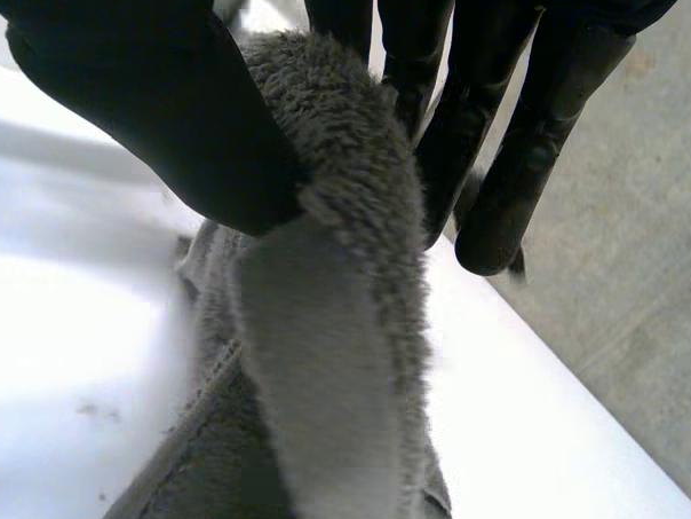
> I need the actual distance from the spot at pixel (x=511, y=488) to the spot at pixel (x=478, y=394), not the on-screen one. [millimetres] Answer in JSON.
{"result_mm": 119}
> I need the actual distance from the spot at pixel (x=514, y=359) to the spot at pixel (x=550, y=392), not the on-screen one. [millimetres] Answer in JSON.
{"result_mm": 65}
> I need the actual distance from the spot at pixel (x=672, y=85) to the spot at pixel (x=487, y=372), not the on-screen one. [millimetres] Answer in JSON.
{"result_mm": 497}
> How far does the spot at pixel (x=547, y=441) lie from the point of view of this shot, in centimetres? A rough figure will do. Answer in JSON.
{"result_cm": 52}
